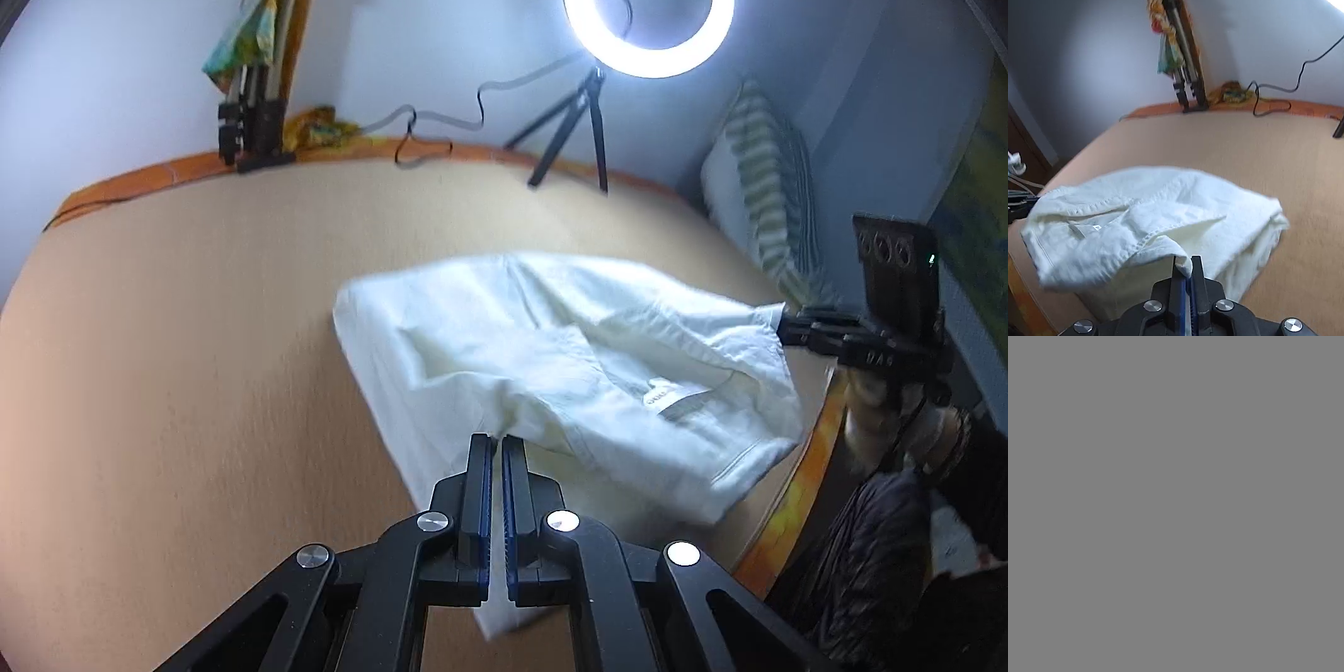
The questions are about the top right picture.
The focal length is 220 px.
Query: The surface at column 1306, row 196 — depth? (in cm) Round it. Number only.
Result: 24
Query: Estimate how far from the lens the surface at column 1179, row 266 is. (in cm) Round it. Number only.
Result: 10
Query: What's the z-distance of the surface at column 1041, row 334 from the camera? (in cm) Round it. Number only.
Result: 19
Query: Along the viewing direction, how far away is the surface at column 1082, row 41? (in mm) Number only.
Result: 704
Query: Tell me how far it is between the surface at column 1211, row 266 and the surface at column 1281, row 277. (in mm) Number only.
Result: 89
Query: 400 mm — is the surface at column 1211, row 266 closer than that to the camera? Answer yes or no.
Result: yes
